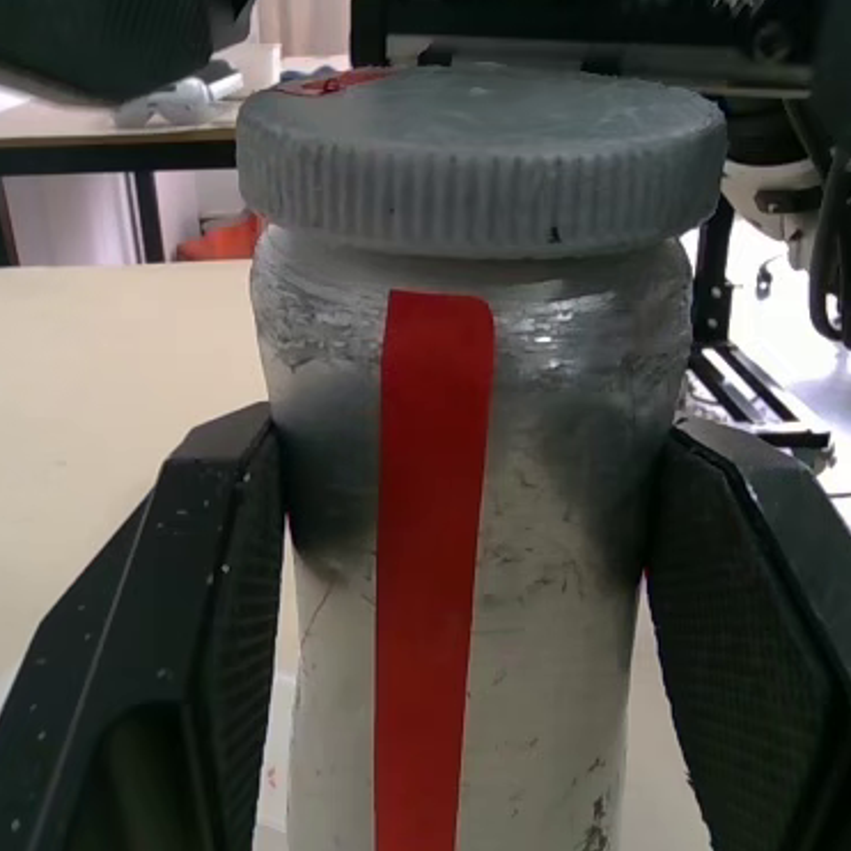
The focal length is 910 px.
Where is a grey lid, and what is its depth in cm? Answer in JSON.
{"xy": [475, 161], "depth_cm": 6.9}
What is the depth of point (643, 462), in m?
0.087
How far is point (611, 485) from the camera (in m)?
0.084
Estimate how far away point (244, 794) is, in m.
0.074
